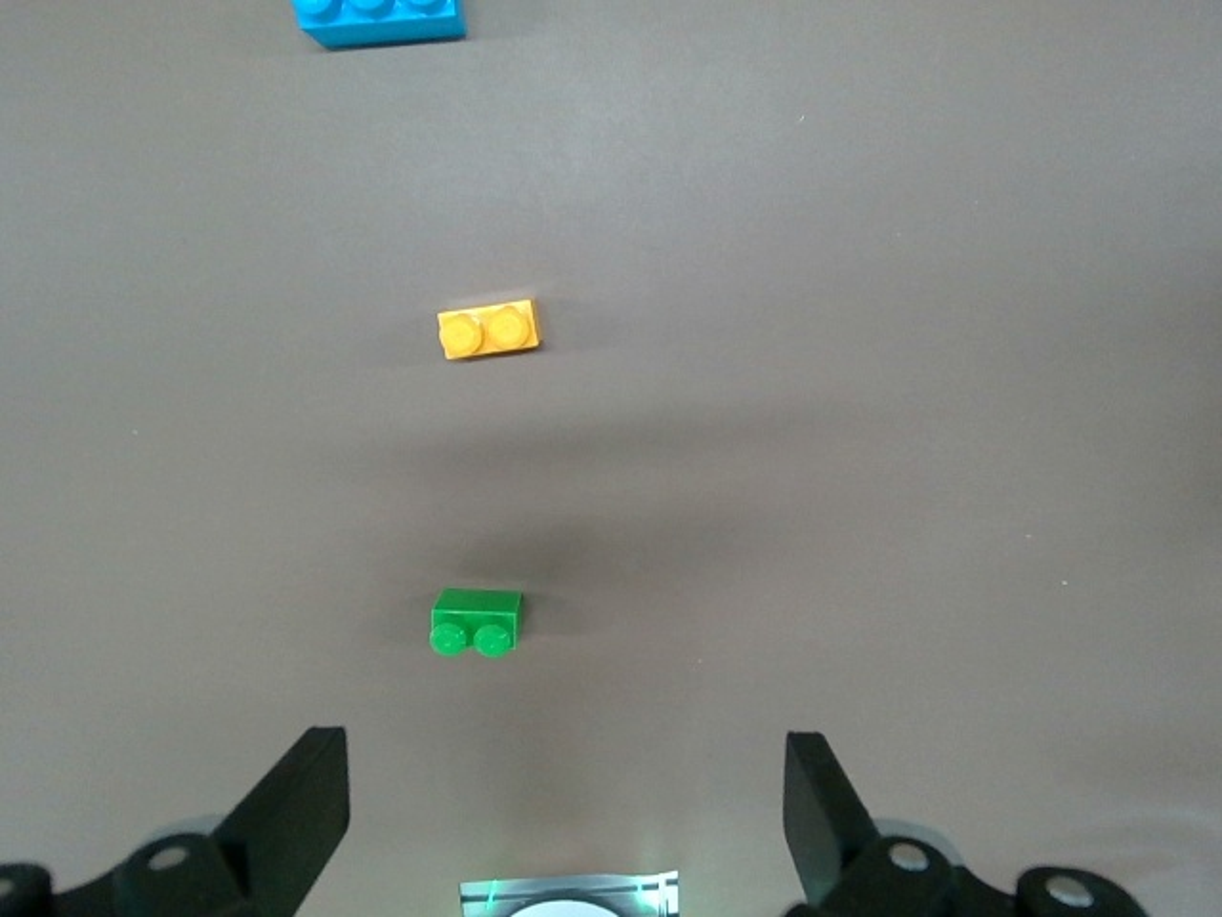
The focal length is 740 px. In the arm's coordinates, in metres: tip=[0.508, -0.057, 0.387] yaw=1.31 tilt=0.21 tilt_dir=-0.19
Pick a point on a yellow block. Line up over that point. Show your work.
Yellow block: pixel (489, 329)
Where the gripper would land: (593, 394)
Offset right in the image ≈ -0.065 m
Offset up in the image ≈ 0.053 m
Image right, in the arm's axes = (cos(yaw), sin(yaw)) = (cos(1.31), sin(1.31)) = (0.258, 0.966)
Image up, in the arm's axes = (-sin(yaw), cos(yaw)) = (-0.966, 0.258)
Move = offset right × image right + offset up × image up = -0.065 × (0.258, 0.966) + 0.053 × (-0.966, 0.258) = (-0.068, -0.049) m
Target = tip + move = (0.508, -0.057) + (-0.068, -0.049) = (0.440, -0.106) m
Length of the move = √((-0.068)² + (-0.049)²) = 0.084 m
Already lined up (within 0.02 m)? 0.084 ≥ 0.02, so no
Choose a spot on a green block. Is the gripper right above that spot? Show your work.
Green block: pixel (482, 619)
Where the gripper would land: (593, 394)
Offset right in the image ≈ -0.084 m
Offset up in the image ≈ -0.155 m
Image right, in the arm's axes = (cos(yaw), sin(yaw)) = (cos(1.31), sin(1.31)) = (0.258, 0.966)
Image up, in the arm's axes = (-sin(yaw), cos(yaw)) = (-0.966, 0.258)
Move = offset right × image right + offset up × image up = -0.084 × (0.258, 0.966) + (-0.155) × (-0.966, 0.258) = (0.128, -0.121) m
Target = tip + move = (0.508, -0.057) + (0.128, -0.121) = (0.636, -0.178) m
Length of the move = √(0.128² + (-0.121)²) = 0.176 m
Lined up (within 0.02 m)? 0.176 ≥ 0.02, so no
